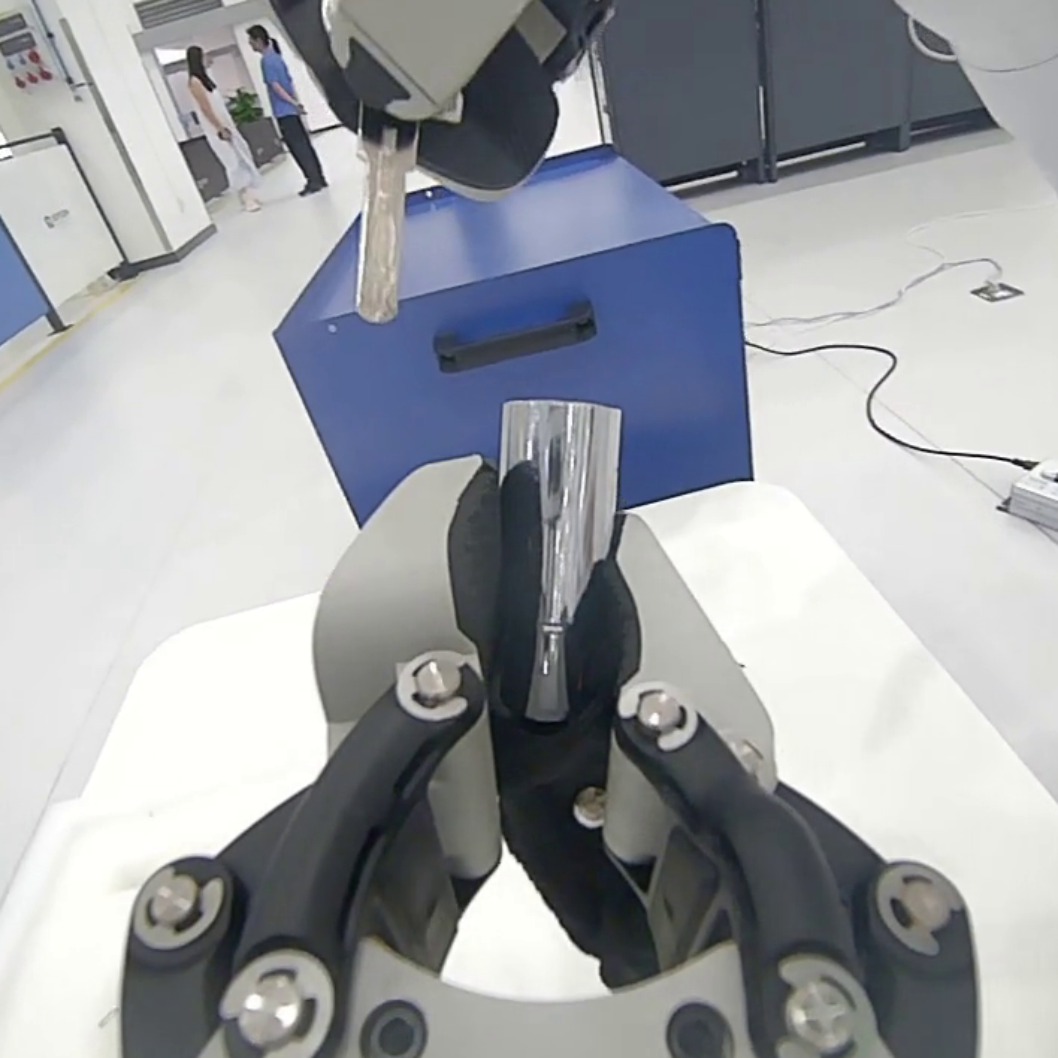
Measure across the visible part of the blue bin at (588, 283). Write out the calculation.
Real size ≈ 40.6 cm
Edges: (280, 347), (741, 319)
Size in the image = sqrt((741 - 280)^2 + (347 - 319)^2) = 462 px
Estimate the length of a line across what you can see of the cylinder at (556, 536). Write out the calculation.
Real size ≈ 5.3 cm
Edges: (549, 721), (562, 401)
Size in the image = sqrt((562 - 549)^2 + (721 - 401)^2) = 320 px
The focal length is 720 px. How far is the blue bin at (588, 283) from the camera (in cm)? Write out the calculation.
Distance = focal length * real size / size in the image = 720 * 40.6 / 462 = 63.3 cm
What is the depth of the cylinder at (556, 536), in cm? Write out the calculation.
Distance = focal length * real size / size in the image = 720 * 5.3 / 320 = 11.9 cm
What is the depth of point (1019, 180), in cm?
317.9
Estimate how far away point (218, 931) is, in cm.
6.8
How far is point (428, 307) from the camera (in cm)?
61.4
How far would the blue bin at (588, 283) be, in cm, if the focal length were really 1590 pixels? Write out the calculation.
Distance = focal length * real size / size in the image = 1590 * 40.6 / 462 = 139.7 cm
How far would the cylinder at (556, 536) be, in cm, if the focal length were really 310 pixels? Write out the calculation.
Distance = focal length * real size / size in the image = 310 * 5.3 / 320 = 5.1 cm
